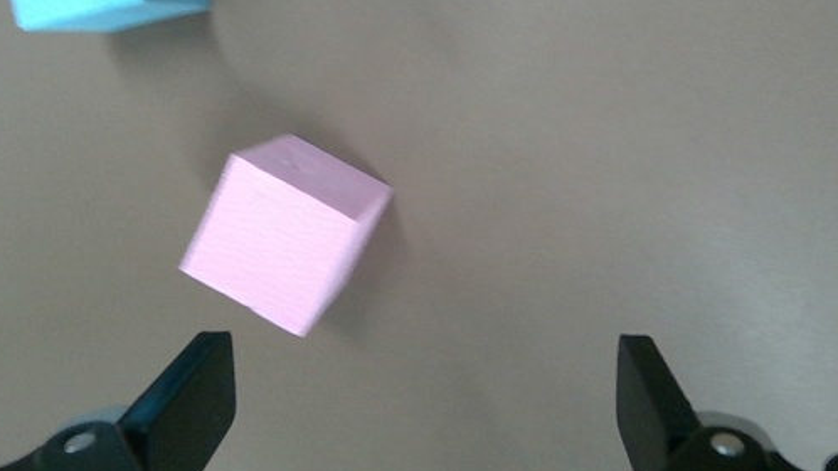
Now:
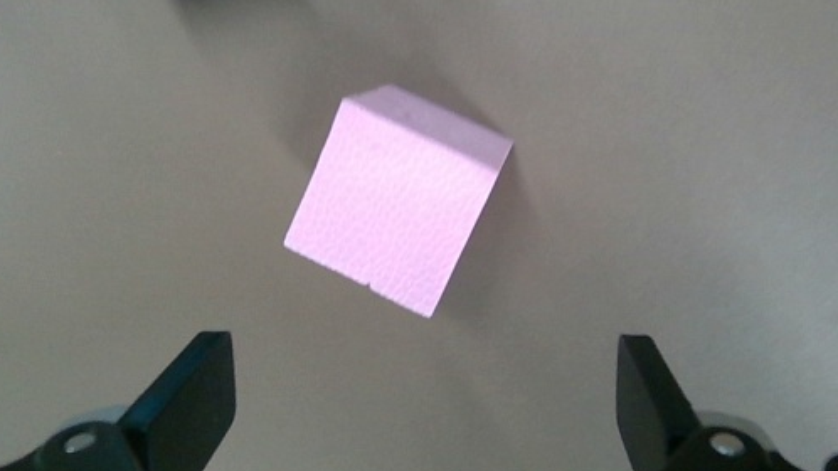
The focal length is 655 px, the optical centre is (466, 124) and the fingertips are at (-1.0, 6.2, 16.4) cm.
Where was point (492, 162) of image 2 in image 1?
[363, 210]
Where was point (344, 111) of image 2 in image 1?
[234, 164]
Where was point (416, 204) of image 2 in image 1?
[292, 244]
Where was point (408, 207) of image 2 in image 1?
[285, 246]
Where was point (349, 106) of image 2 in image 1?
[239, 160]
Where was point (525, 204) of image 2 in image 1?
[403, 240]
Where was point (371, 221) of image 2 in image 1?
[254, 255]
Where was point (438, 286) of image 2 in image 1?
[307, 311]
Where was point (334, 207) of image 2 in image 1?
[224, 242]
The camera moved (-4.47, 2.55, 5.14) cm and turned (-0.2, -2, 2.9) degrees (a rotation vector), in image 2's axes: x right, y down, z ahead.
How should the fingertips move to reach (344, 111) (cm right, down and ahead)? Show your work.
In image 1: (234, 164)
Lens distortion: small
Without the rotation = (234, 164) rotated by (0.2, 2, -2.9) degrees = (262, 172)
Parallax in x = 262 − 344 = -82 px
Pixels from centre = 262 − 466 = -204 px
Depth = (focal length × move right − pixels from centre × move ahead) / parallax = (655 × (-4.47) − (-204) × 5.14) / (-82) = (-2927.85 − (-1048.56)) / (-82) = -1879.29 / (-82) = 22.9 cm
Right of the camera = (x − centre x) × depth / focal length = (344 − 466) × 22.9 / 655 = -4.3 cm
Down from the camera = (y − centre y) × depth / focal length = (111 − 124) × 22.9 / 655 = -0.5 cm
Offset = (right, down, depth) − fingertips = (-4.3, -0.5, 22.9) − (-1.0, 6.2, 16.4) = (-3.3, -6.7, 6.5) cm
Between the fingers? no
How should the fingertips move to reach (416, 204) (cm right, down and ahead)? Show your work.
In image 1: (292, 244)
Lens distortion: small
Without the rotation = (292, 244) rotated by (0.2, 2, -2.9) degrees = (323, 249)
Parallax in x = 323 − 416 = -93 px
Pixels from centre = 323 − 466 = -143 px
Depth = (focal length × move right − pixels from centre × move ahead) / parallax = (655 × (-4.47) − (-143) × 5.14) / (-93) = (-2927.85 − (-735.02)) / (-93) = -2192.83 / (-93) = 23.6 cm
Right of the camera = (x − centre x) × depth / focal length = (416 − 466) × 23.6 / 655 = -1.8 cm
Down from the camera = (y − centre y) × depth / focal length = (204 − 124) × 23.6 / 655 = 2.9 cm
Offset = (right, down, depth) − fingertips = (-1.8, 2.9, 23.6) − (-1.0, 6.2, 16.4) = (-0.8, -3.3, 7.2) cm
Between the fingers? no
